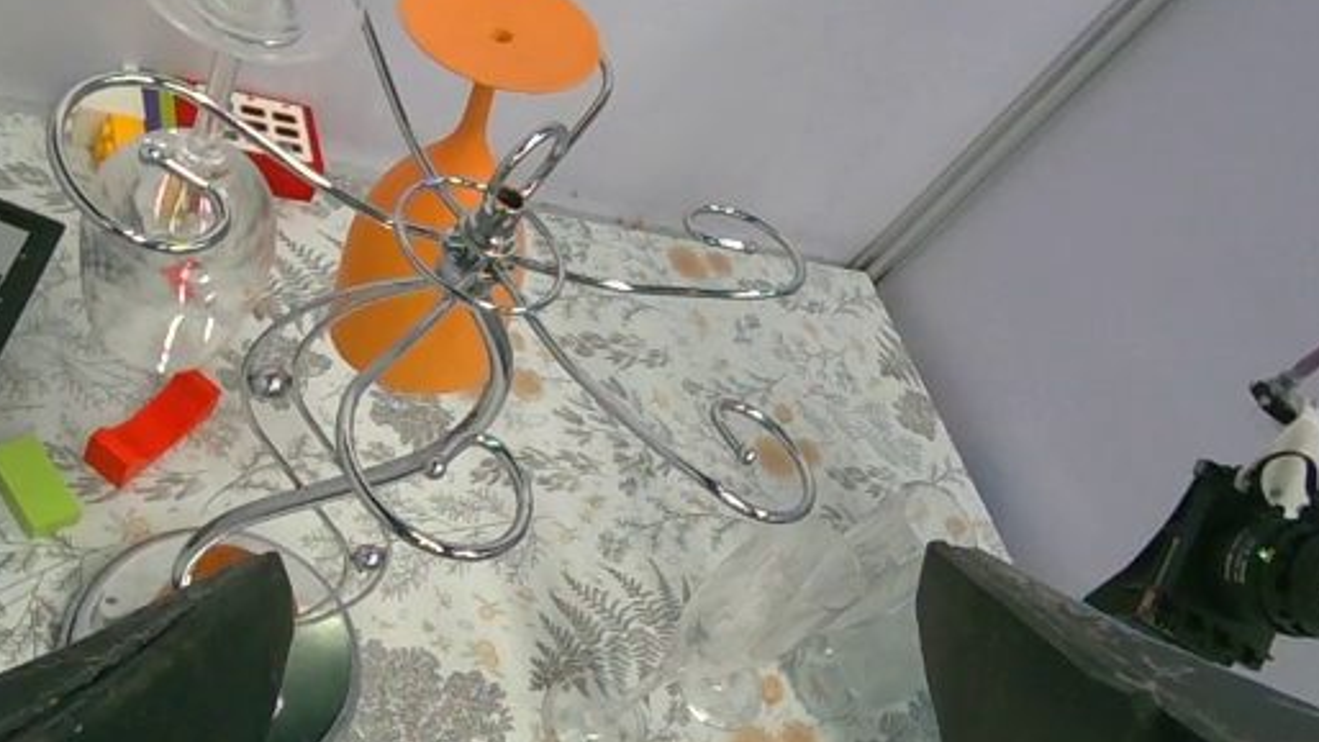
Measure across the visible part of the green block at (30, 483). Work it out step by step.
Real size ≈ 5.3 cm
Edges: (5, 443), (59, 530)
Size in the image = √((59 - 5)² + (530 - 443)²) = 102 px
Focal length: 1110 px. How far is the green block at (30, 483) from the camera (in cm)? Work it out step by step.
Depth = focal length · real size / size in the image = 1110 · 5.3 / 102 = 57.7 cm
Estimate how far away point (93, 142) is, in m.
0.687
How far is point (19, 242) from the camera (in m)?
0.604
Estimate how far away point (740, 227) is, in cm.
104.7
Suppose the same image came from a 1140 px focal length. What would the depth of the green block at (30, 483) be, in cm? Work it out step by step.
Depth = focal length · real size / size in the image = 1140 · 5.3 / 102 = 59.2 cm
